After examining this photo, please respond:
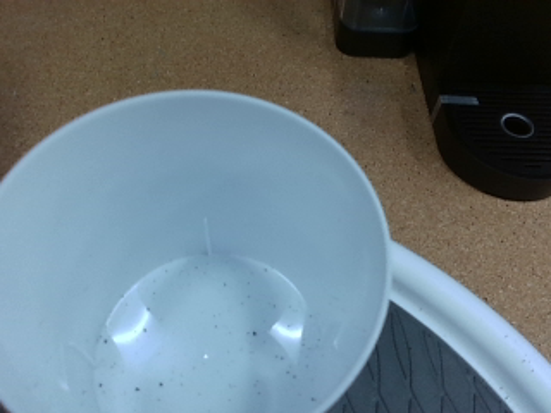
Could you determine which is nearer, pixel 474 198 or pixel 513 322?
pixel 513 322

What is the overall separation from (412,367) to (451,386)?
13 mm

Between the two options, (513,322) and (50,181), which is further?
(513,322)

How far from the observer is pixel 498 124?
0.437m

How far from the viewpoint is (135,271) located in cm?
15.3

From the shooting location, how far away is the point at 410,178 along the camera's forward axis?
17.12 inches

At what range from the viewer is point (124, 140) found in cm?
11.3

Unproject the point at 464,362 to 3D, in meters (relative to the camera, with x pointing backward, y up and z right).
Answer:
(-0.165, -0.048, 0.056)

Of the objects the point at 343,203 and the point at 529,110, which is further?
the point at 529,110

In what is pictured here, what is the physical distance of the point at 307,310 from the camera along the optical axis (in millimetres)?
155

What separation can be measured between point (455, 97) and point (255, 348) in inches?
14.33

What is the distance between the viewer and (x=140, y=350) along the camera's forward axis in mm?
149

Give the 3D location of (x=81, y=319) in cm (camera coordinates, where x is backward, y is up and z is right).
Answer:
(-13.5, -2.9, -5.1)

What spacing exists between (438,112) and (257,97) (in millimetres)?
160

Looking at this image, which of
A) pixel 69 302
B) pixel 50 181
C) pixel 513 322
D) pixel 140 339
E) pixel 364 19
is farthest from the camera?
pixel 364 19

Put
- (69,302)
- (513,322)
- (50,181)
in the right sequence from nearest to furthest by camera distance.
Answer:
(50,181) < (69,302) < (513,322)

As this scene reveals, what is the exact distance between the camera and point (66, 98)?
462 millimetres

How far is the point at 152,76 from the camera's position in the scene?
19.12 inches

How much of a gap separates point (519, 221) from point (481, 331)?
28.4 centimetres

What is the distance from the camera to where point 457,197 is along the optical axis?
1.398 ft

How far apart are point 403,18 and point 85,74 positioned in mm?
297

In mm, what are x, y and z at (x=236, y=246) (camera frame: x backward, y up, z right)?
(-160, -13, -14)

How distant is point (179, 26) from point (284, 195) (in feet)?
1.472
